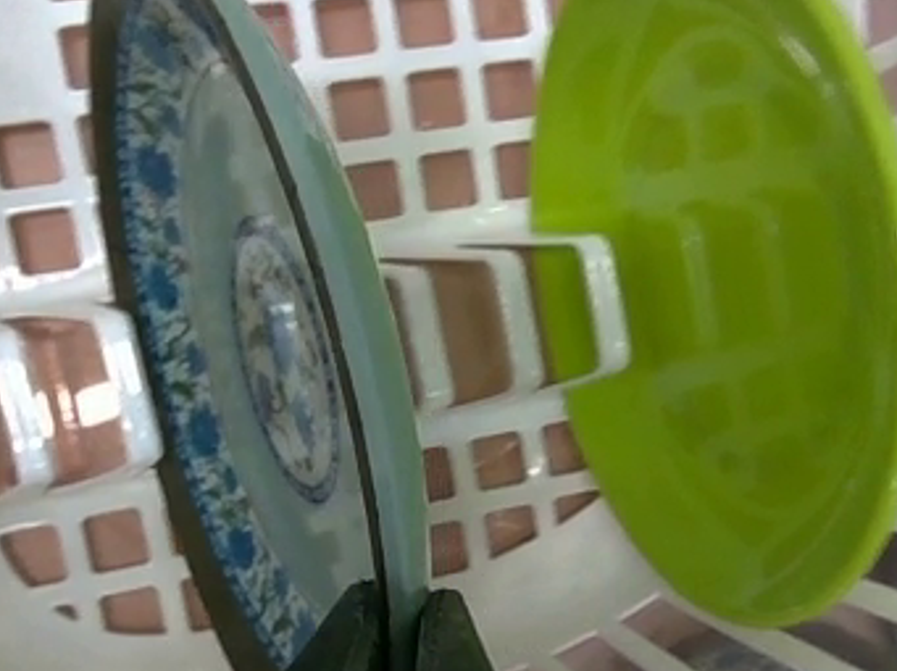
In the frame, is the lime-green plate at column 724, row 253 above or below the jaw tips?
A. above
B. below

A

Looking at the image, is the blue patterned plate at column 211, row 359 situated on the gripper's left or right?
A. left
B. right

A

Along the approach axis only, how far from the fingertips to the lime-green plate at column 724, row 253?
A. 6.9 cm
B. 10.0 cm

B

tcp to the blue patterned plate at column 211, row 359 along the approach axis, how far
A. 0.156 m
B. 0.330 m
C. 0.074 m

C

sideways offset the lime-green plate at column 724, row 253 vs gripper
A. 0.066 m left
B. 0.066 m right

B

